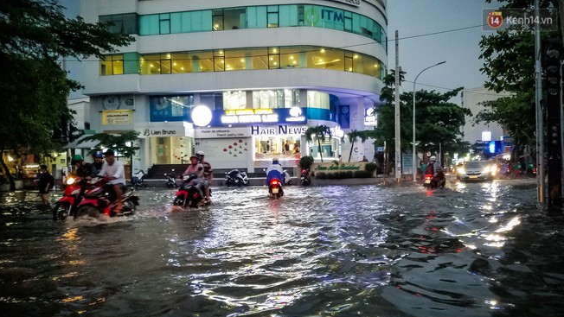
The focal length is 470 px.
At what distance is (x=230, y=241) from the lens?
8.29 m

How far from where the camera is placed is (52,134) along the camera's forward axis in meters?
35.0

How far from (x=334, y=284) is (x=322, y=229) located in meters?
4.39

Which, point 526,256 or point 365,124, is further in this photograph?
point 365,124

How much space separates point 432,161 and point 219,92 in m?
24.5

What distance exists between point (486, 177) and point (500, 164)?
16670 mm

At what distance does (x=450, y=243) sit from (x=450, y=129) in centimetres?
3917

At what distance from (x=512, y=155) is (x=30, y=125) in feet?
154

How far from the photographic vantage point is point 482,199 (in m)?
16.8

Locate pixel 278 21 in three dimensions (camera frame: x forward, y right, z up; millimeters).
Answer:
(39844, -329, 11691)

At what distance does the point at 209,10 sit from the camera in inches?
1603

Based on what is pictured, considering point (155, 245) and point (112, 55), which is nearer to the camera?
point (155, 245)

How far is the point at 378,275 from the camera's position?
18.4ft

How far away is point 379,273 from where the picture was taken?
224 inches

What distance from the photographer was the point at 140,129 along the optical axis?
40219 millimetres

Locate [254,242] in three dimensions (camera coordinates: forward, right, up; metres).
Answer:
(8.13, -0.47, -1.46)

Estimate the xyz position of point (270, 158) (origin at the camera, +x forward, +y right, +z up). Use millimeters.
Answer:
(40281, -1001, 1)

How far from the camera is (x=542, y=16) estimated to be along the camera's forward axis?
15.6 m

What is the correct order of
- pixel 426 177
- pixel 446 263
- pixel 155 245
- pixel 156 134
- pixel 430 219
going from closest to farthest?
pixel 446 263 → pixel 155 245 → pixel 430 219 → pixel 426 177 → pixel 156 134

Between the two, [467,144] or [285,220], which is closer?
[285,220]

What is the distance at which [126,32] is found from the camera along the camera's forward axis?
138ft

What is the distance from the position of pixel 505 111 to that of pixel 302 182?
42.5 feet

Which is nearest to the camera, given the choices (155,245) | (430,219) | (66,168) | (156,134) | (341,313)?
(341,313)
